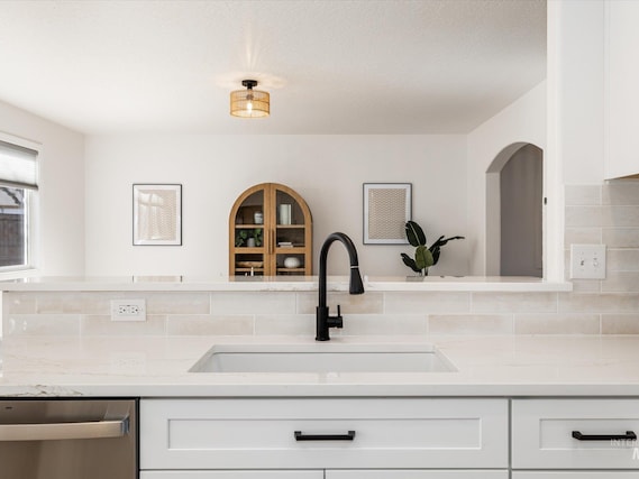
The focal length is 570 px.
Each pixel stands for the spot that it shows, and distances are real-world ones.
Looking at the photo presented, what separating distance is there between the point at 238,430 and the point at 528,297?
41.9 inches

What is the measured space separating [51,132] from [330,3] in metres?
4.21

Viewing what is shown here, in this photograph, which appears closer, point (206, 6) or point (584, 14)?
point (584, 14)

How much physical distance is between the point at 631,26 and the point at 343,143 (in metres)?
5.15

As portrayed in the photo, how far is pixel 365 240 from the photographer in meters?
6.70

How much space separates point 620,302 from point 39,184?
5.54m

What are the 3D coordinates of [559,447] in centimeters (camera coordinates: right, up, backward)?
(53, -46, -125)

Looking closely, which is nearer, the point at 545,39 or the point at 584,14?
the point at 584,14

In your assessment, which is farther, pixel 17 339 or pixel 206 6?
pixel 206 6

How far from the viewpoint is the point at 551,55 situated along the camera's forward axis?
6.30ft

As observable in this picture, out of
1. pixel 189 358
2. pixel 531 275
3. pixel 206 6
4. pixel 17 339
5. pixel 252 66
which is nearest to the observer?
pixel 189 358

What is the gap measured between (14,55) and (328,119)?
9.55ft

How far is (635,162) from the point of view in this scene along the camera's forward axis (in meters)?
1.65

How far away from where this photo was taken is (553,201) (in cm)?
193

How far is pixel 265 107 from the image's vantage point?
4.36 m

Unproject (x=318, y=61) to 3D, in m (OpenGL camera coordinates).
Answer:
(-0.01, 1.21, -3.88)

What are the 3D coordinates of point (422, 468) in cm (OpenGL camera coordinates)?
(23, -50, -126)

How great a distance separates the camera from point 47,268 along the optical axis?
19.6ft

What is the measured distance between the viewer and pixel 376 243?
22.0ft

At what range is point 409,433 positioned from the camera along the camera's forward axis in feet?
4.15

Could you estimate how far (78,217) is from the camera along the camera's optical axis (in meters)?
6.68

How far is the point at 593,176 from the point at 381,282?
779 mm

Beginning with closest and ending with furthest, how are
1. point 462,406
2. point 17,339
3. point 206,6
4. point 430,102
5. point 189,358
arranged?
point 462,406, point 189,358, point 17,339, point 206,6, point 430,102
